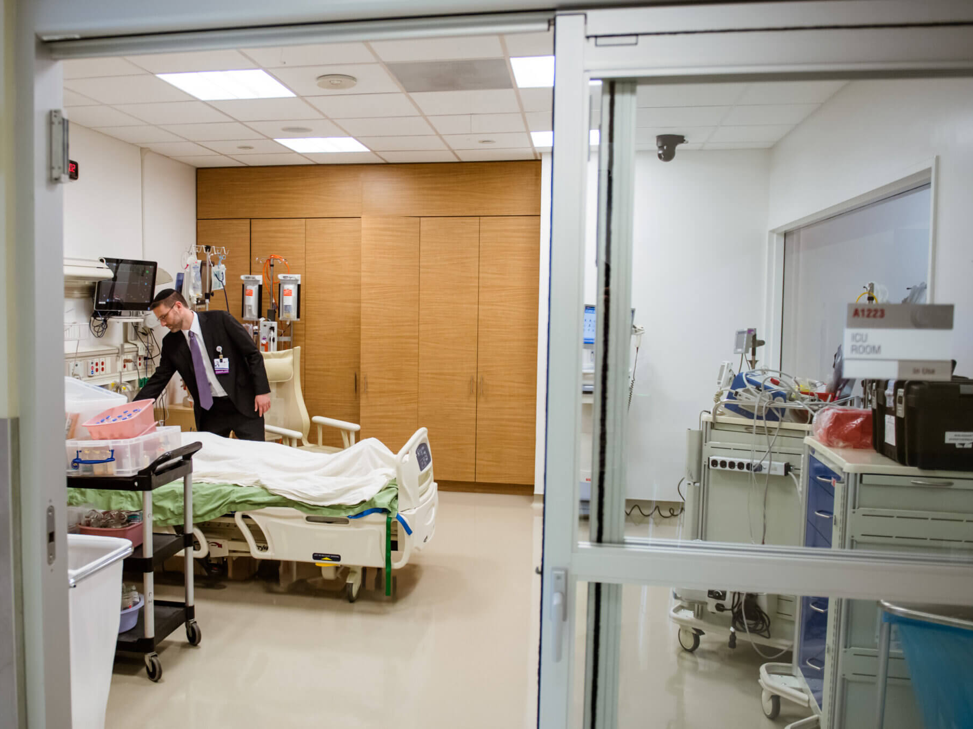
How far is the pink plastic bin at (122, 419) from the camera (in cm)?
298.4
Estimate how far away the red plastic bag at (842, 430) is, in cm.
158.5
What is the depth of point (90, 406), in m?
3.105
